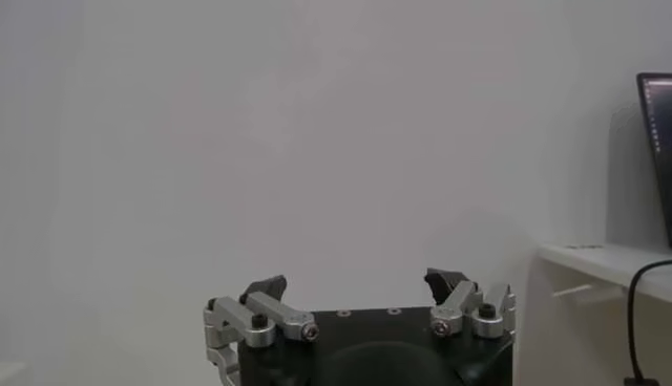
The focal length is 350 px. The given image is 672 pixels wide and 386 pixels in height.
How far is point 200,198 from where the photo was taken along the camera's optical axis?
1.554 ft

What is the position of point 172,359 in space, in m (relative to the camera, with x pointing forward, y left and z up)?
(0.503, 0.244, -0.235)

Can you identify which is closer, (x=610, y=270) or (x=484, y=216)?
(x=610, y=270)

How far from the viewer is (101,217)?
466mm

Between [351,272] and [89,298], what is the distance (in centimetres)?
37.0

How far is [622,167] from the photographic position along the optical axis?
0.487 metres

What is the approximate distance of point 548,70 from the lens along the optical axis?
1.560 feet

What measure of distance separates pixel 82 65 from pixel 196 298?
0.351 meters

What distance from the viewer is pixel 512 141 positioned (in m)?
0.474

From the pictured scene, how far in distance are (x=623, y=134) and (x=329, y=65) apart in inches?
16.81

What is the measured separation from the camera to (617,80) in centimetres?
48.4

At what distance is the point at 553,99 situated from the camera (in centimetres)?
47.7

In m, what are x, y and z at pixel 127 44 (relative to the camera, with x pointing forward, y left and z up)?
(0.459, 0.283, 0.208)

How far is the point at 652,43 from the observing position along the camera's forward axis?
0.487 m

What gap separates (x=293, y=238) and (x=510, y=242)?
302 millimetres

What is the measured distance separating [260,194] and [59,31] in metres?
0.340

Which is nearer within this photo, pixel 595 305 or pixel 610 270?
pixel 610 270

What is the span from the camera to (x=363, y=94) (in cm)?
46.0

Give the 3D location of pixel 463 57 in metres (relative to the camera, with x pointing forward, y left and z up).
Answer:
(0.467, -0.169, 0.193)

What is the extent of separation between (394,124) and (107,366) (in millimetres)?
538

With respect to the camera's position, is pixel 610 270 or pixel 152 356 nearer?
pixel 610 270
